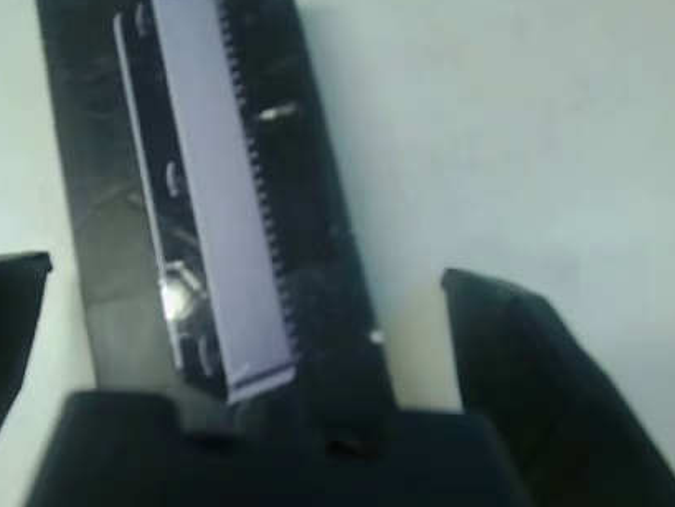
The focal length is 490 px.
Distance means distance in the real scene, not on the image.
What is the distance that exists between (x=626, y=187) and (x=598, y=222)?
0.012 metres

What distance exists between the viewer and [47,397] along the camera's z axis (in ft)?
0.378

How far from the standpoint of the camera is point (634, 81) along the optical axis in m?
0.148

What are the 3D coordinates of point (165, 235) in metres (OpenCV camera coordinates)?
(-0.038, -0.004, 0.105)

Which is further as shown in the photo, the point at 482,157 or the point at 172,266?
the point at 482,157

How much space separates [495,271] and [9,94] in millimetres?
144

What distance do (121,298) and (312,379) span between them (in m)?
0.045

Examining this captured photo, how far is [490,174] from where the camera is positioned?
5.48 inches

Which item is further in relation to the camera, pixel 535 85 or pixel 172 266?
pixel 535 85

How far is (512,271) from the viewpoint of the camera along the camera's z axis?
0.439 ft

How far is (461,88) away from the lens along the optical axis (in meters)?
0.144

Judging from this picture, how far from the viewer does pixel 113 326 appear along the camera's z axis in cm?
9.9

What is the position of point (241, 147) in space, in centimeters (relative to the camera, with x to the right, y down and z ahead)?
(-2.2, -2.4, 11.2)

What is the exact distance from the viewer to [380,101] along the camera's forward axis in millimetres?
141

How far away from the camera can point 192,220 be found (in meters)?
0.106

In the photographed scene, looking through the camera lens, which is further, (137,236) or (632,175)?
(632,175)

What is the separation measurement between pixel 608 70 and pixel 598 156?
0.024m

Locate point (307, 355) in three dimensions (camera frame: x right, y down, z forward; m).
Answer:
(-0.006, 0.021, 0.101)

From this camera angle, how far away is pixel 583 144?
14.3cm

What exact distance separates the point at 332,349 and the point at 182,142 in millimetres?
58

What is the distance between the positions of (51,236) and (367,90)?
96 mm
